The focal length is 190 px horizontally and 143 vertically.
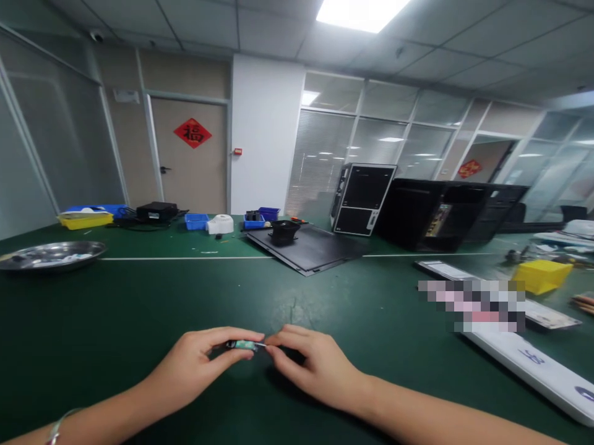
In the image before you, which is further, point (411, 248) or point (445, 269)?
point (411, 248)

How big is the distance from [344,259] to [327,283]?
0.190m

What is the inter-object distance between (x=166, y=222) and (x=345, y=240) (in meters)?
0.816

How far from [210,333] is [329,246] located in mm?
608

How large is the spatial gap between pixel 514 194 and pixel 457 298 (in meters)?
0.805

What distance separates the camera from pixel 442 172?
3.586m

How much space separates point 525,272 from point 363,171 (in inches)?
24.50

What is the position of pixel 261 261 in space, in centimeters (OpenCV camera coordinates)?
(-10.9, 16.0, 57.8)

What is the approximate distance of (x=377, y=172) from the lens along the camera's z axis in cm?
83.2

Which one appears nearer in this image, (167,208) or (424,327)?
(424,327)

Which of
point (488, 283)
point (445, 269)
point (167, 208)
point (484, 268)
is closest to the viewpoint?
point (488, 283)

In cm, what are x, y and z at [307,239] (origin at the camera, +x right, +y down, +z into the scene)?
(3.8, 9.4, 80.7)

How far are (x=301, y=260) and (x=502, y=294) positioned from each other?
0.458 metres

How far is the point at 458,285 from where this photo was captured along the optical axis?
0.490 m

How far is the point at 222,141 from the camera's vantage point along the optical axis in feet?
8.457

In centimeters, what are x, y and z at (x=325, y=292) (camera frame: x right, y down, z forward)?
(6.5, 21.9, 45.9)

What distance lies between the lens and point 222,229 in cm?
79.5

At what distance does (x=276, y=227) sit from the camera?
29.06 inches

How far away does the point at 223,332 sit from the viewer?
227 millimetres

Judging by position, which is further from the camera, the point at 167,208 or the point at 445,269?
the point at 167,208

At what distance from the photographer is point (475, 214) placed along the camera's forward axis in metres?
0.793

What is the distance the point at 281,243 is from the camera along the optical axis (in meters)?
0.726

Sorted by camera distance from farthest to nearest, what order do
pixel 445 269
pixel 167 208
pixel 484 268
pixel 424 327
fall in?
pixel 167 208
pixel 484 268
pixel 445 269
pixel 424 327
